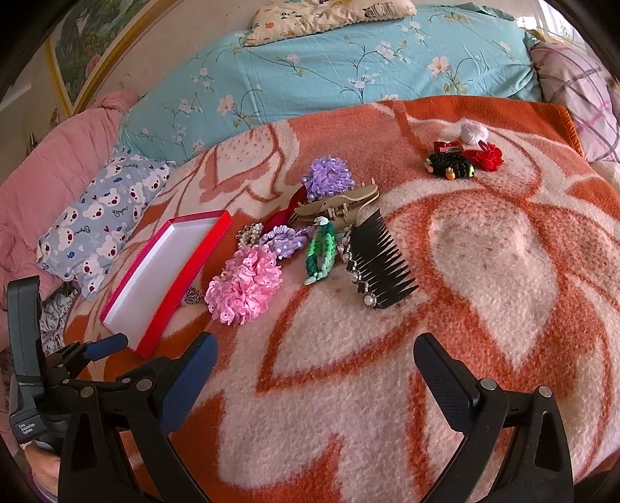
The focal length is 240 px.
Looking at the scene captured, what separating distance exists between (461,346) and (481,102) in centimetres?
56.9

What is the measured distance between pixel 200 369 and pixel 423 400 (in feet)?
0.422

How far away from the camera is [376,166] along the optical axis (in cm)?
35.0

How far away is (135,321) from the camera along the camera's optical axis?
0.324 m

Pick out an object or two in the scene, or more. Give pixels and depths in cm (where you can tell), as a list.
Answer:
- green braided band [322, 252]
- pink flower scrunchie [244, 284]: 21.9 cm
- empty red box [163, 271]: 39.2 cm
- black comb [378, 263]: 19.5 cm
- purple flower [328, 178]: 32.5 cm
- bear-print pillow [101, 221]

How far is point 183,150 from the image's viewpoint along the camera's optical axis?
0.660 meters

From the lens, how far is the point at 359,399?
14.1 cm

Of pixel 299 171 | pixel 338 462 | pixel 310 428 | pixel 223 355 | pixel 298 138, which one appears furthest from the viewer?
pixel 298 138

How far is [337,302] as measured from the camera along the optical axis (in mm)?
205

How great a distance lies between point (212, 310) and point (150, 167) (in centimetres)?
74.3

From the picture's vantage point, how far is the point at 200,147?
645 millimetres

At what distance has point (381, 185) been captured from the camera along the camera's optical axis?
318 millimetres

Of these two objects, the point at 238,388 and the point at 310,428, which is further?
the point at 238,388

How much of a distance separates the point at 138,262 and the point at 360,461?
531 mm

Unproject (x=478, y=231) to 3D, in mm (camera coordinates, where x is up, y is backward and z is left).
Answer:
(36, -207, -172)

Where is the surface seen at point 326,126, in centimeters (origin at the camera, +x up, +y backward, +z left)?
(32.6, -49.4, -2.8)

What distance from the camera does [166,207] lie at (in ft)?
1.974

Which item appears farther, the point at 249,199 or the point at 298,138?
the point at 298,138
